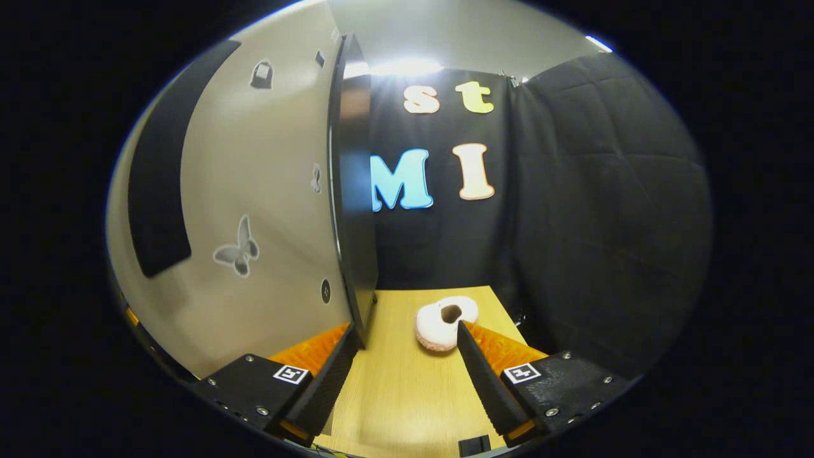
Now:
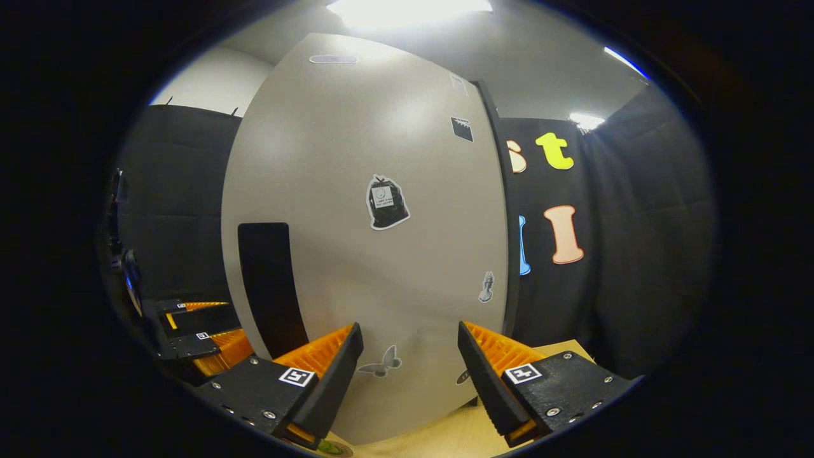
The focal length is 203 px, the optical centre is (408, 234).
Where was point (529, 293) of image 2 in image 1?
[434, 227]
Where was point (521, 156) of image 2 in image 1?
[436, 99]
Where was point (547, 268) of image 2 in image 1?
[452, 203]
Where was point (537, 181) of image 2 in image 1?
[449, 122]
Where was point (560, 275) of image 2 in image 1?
[468, 210]
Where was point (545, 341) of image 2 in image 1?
[457, 281]
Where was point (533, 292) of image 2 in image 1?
[438, 227]
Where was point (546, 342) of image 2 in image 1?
[458, 283]
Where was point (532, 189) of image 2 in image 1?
[442, 128]
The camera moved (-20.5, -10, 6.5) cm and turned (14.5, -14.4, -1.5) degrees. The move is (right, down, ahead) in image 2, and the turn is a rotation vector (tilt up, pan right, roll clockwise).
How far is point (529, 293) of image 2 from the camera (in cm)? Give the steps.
Match in image 1: (434, 227)
Lens distortion: too large to triangulate
Depth by eye ≈ 71.0 cm
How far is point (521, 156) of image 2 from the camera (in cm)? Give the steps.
Match in image 1: (436, 99)
Lens distortion: too large to triangulate
Depth by eye ≈ 85.0 cm
